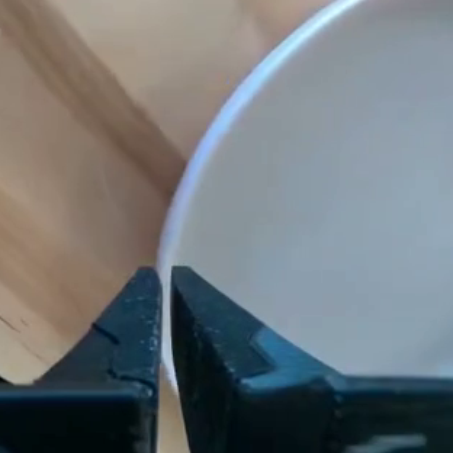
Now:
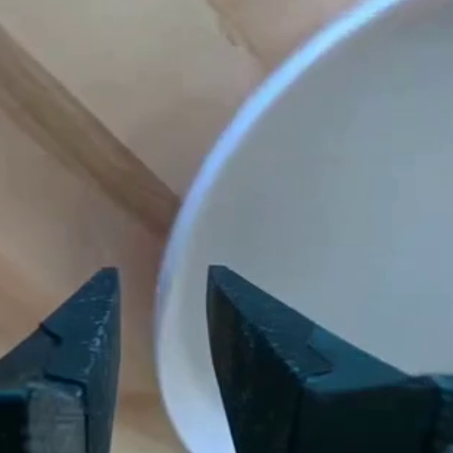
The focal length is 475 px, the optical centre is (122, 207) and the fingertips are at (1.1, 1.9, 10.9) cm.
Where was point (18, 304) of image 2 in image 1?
[26, 250]
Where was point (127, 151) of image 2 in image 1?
[138, 110]
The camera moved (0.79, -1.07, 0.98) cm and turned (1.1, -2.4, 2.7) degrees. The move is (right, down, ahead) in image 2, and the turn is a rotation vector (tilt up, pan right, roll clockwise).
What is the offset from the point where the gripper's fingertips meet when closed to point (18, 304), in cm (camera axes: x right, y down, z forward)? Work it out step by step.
Same point in image 1: (26, 250)
Lens distortion: small
Corrected for the turn = (26, 250) rotated by (-1.1, 2.4, -2.7) degrees = (49, 263)
Disparity in y = 263 - 304 = -41 px
Pixels from centre = 263 - 207 = 56 px
Depth = (focal length * move down - pixels from centre * move ahead) / disparity = (475 * (-1.07) - 56 * 0.98) / (-41) = (-508.25 - 54.88) / (-41) = -563.13 / (-41) = 13.7 cm
Right of the camera = (x - centre x) * depth / focal length = (18 - 122) * 13.7 / 475 = -3.0 cm
Down from the camera = (y - centre y) * depth / focal length = (304 - 207) * 13.7 / 475 = 2.8 cm
Offset = (right, down, depth) - fingertips = (-3.0, 2.8, 13.7) - (1.1, 1.9, 10.9) = (-4.1, 0.9, 2.8) cm
If I closed now, would that point be between the fingertips? no
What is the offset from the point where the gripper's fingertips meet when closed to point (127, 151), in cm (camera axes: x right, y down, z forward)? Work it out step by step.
Same point in image 1: (138, 110)
Lens distortion: small
Corrected for the turn = (138, 110) rotated by (-1.1, 2.4, -2.7) degrees = (153, 118)
Disparity in y = 118 - 151 = -33 px
Pixels from centre = 118 - 207 = -89 px
Depth = (focal length * move down - pixels from centre * move ahead) / disparity = (475 * (-1.07) - (-89) * 0.98) / (-33) = (-508.25 - (-87.22)) / (-33) = -421.03 / (-33) = 12.8 cm
Right of the camera = (x - centre x) * depth / focal length = (127 - 122) * 12.8 / 475 = 0.1 cm
Down from the camera = (y - centre y) * depth / focal length = (151 - 207) * 12.8 / 475 = -1.5 cm
Offset = (right, down, depth) - fingertips = (0.1, -1.5, 12.8) - (1.1, 1.9, 10.9) = (-1.0, -3.4, 1.9) cm
If I closed now, would that point be between the fingertips? no
